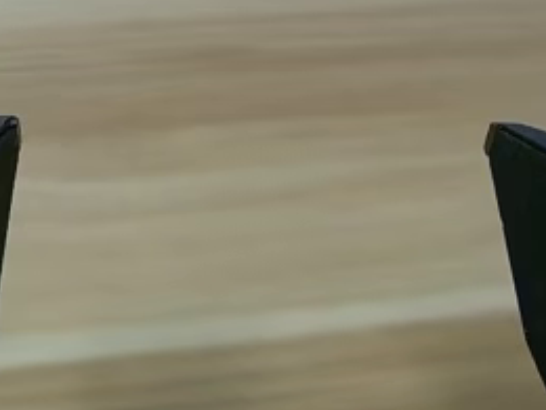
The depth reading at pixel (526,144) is twelve centimetres.
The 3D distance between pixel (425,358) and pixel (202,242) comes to seven centimetres.
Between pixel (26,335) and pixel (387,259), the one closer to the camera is pixel (26,335).
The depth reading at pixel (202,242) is twenty-three centimetres.
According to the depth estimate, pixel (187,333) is twenty-one centimetres from the camera.
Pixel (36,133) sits twenty-five centimetres from the camera.
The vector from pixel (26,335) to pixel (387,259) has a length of ten centimetres.
